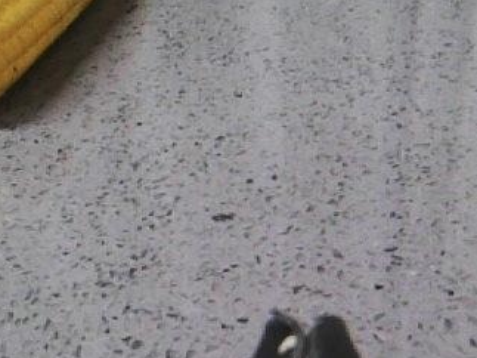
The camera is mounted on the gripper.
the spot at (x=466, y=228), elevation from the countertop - 0.0 centimeters
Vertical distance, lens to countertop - 13.4 centimeters
